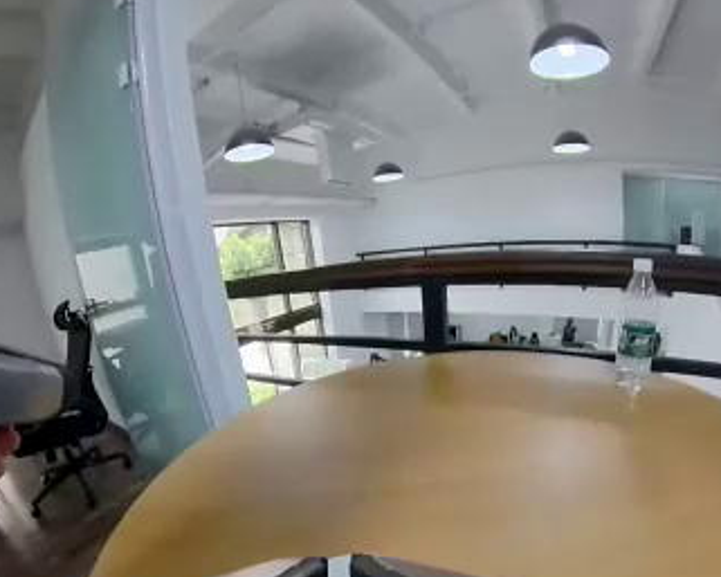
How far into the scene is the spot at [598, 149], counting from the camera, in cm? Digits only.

497.0

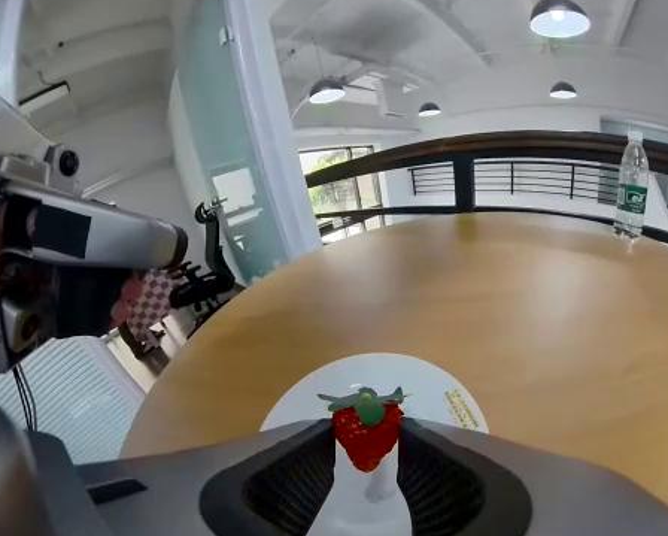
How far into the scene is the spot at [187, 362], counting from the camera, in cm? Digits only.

27.2

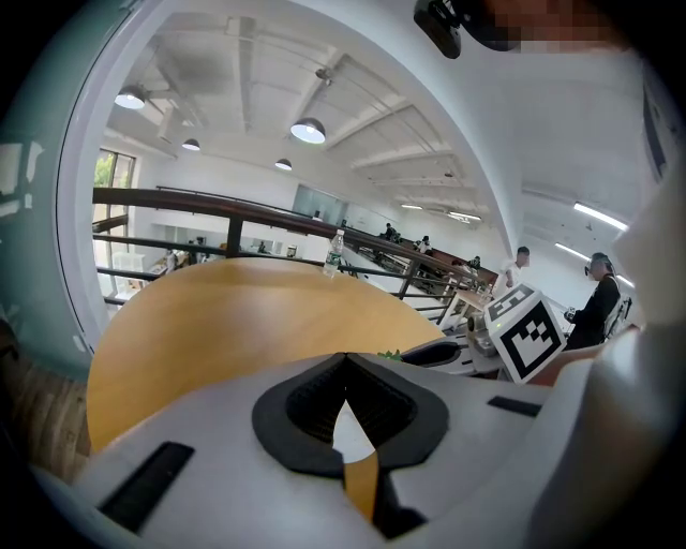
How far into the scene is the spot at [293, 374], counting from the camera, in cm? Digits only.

7.0

